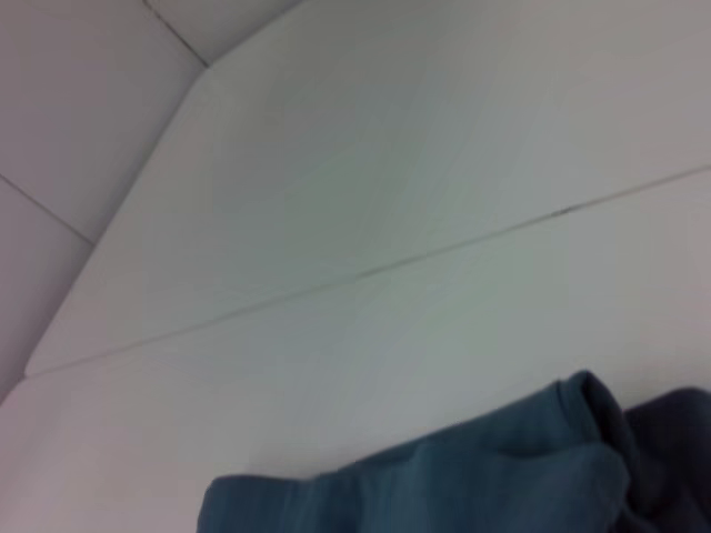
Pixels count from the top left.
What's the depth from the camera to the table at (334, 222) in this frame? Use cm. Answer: 53.7 cm
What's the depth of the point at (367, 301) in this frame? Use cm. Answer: 44.3 cm
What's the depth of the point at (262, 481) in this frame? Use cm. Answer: 39.6 cm
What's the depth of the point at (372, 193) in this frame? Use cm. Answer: 52.6 cm
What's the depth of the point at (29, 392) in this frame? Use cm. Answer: 75.8 cm
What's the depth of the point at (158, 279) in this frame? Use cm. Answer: 71.3 cm
